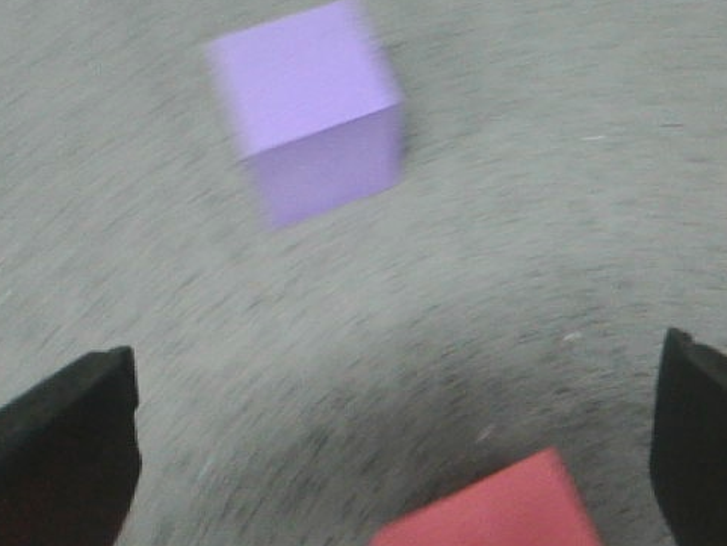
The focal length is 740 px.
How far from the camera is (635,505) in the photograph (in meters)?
0.280

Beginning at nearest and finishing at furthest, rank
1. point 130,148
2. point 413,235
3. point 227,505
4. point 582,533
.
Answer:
point 582,533 → point 227,505 → point 413,235 → point 130,148

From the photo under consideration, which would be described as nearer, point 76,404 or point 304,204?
point 76,404

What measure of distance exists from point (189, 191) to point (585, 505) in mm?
218

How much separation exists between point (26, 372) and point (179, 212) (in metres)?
0.092

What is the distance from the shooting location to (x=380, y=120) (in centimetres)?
29.6

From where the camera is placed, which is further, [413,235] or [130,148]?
[130,148]

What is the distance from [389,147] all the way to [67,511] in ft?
0.823

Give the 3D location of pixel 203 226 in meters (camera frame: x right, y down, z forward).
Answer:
(-0.073, -0.022, 0.342)

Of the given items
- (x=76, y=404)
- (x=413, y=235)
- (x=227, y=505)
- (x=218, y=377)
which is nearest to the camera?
(x=76, y=404)

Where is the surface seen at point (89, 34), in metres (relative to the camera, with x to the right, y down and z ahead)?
(-0.145, -0.127, 0.396)

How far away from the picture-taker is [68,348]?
32.0 centimetres

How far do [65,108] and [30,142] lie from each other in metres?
0.024

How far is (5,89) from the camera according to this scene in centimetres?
38.3

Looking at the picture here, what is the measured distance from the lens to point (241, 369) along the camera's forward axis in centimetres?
31.2

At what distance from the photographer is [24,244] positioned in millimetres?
343

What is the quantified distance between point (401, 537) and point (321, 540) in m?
0.068

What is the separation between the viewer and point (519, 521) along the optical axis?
0.223 metres

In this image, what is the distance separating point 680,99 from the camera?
359 millimetres

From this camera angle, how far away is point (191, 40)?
391 millimetres

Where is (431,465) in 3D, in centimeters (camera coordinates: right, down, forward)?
(2.6, 7.4, 29.0)

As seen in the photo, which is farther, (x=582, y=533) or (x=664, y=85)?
(x=664, y=85)

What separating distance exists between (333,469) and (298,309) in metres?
0.069
